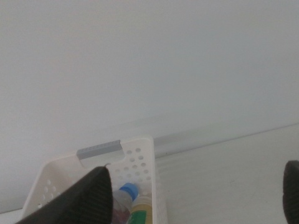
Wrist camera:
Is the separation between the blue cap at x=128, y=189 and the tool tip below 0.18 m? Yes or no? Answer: No
